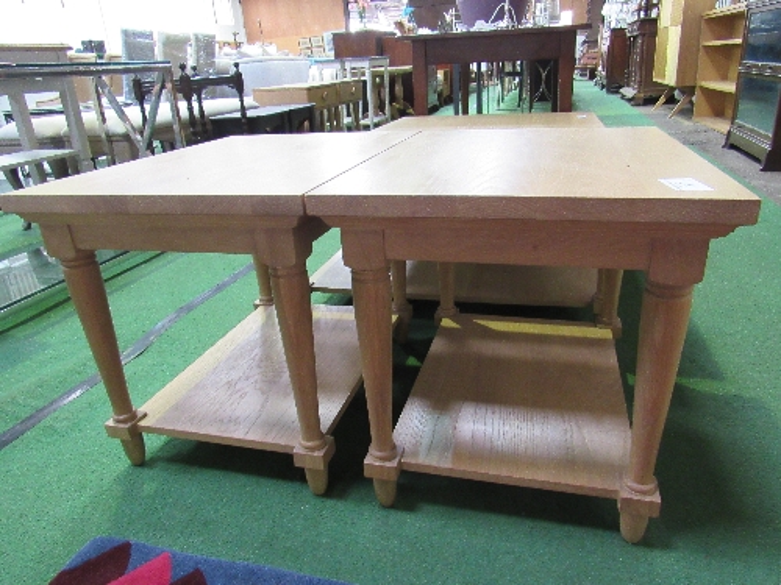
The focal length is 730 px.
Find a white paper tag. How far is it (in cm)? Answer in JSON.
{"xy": [684, 184], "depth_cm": 88.8}
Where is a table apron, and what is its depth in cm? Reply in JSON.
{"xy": [186, 236], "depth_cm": 105.6}
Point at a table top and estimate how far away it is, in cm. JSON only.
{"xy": [541, 178], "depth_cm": 95.9}
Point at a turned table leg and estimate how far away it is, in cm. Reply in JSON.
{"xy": [656, 373], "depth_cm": 96.7}
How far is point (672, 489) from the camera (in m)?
1.188
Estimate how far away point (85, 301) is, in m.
1.190
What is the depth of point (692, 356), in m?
1.580
